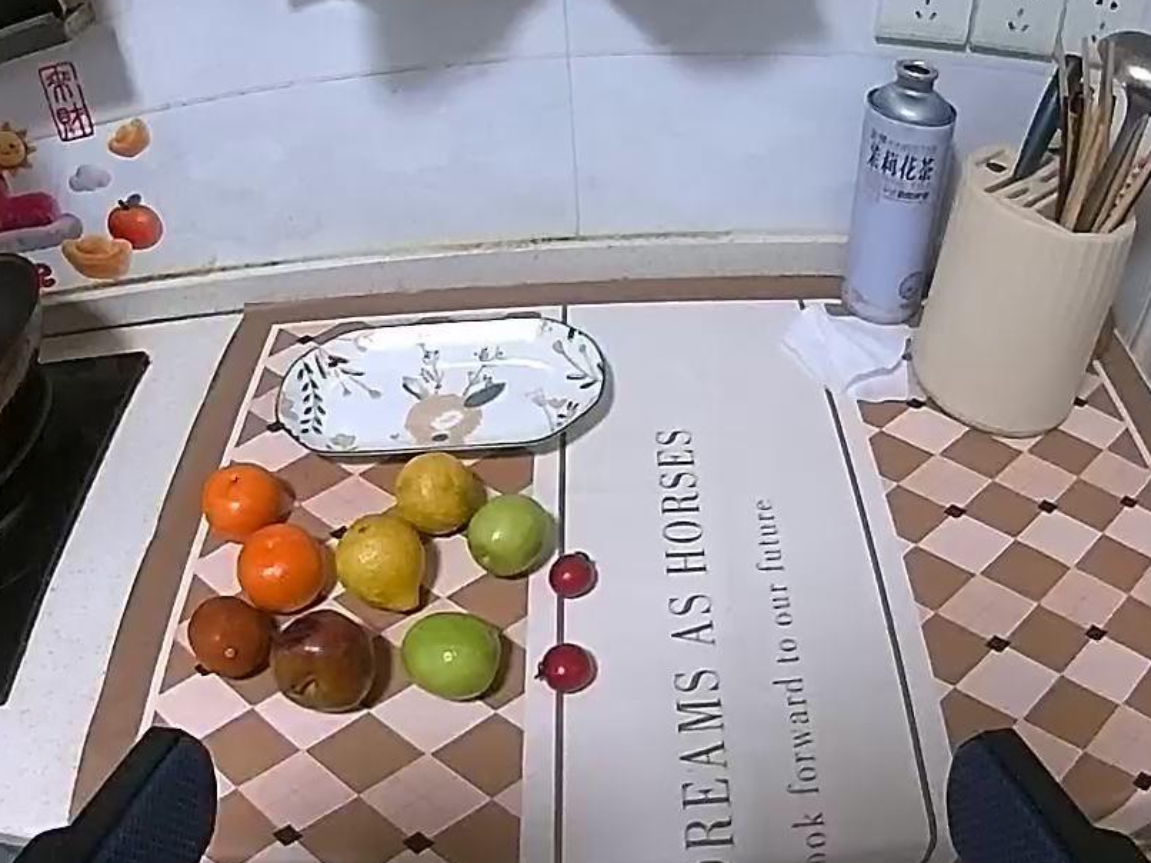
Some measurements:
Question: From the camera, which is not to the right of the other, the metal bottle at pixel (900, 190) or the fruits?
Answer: the fruits

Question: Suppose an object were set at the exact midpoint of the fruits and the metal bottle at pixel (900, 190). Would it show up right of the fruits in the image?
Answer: yes

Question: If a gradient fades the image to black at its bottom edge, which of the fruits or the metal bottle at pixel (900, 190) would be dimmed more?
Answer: the fruits

